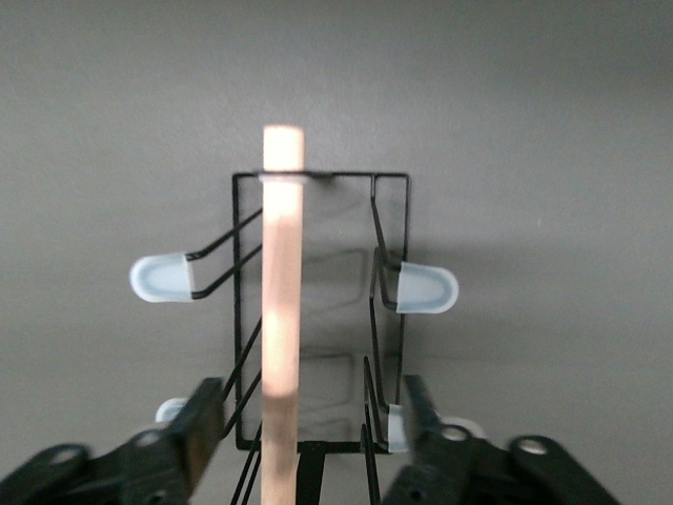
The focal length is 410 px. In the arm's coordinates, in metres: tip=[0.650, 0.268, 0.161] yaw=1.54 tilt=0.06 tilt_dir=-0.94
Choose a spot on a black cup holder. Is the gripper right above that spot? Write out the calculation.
Black cup holder: pixel (315, 316)
Where the gripper would land: (336, 309)
Offset right in the picture: about -0.016 m
Offset up in the picture: about -0.005 m
Picture right, in the arm's axes = (cos(yaw), sin(yaw)) = (cos(1.54), sin(1.54)) = (0.031, 1.000)
Picture up, in the arm's axes = (-sin(yaw), cos(yaw)) = (-1.000, 0.031)
Move = offset right * picture right + offset up * picture up = -0.016 * (0.031, 1.000) + (-0.005) * (-1.000, 0.031) = (0.005, -0.016) m
Goal = tip + move = (0.650, 0.268) + (0.005, -0.016) = (0.655, 0.252) m
Length of the move = sqrt(0.005^2 + (-0.016)^2) = 0.017 m
Lined up (within 0.02 m)? 0.017 < 0.02, so yes
